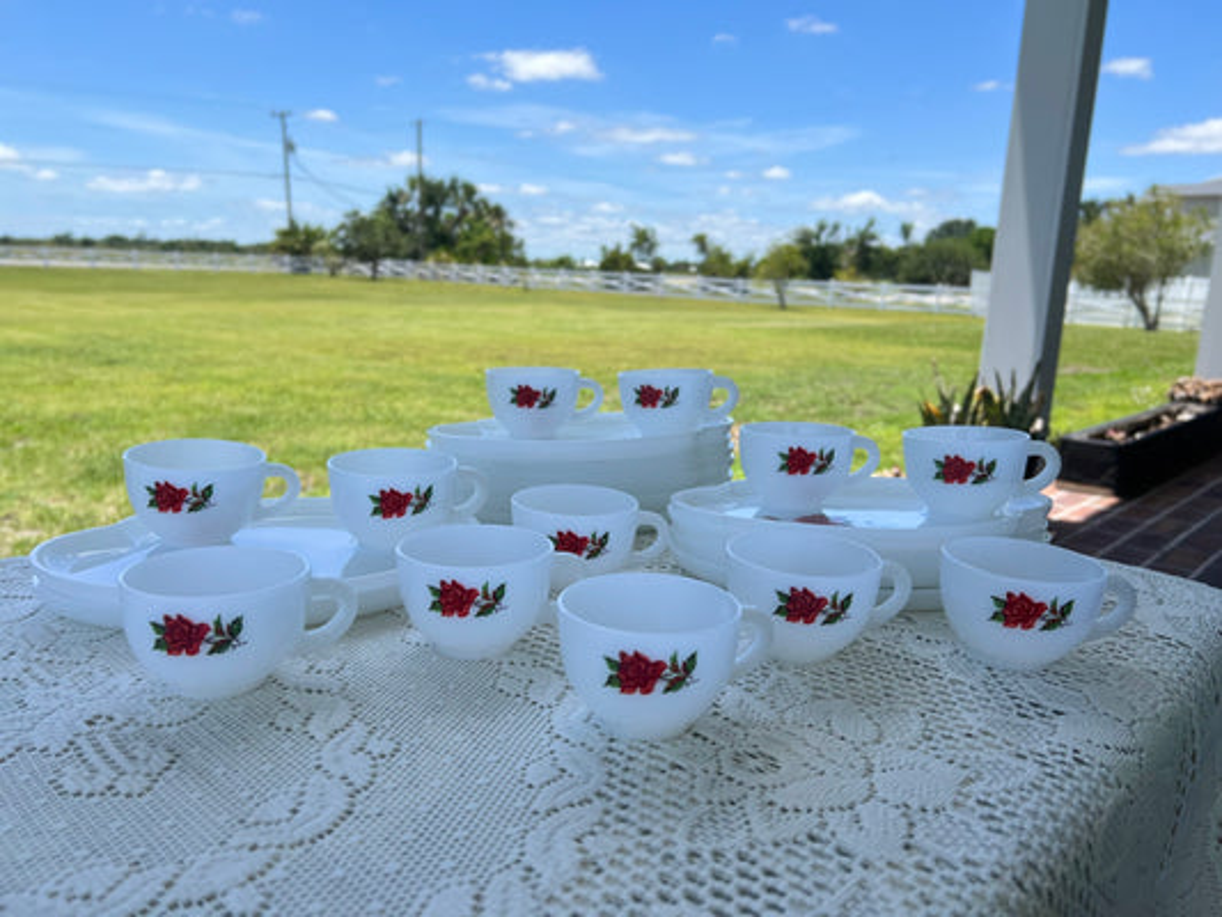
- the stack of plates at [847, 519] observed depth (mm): 715
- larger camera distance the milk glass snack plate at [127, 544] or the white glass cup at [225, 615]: milk glass snack plate
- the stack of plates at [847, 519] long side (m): 0.229
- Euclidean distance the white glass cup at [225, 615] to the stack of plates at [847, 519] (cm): 37.5
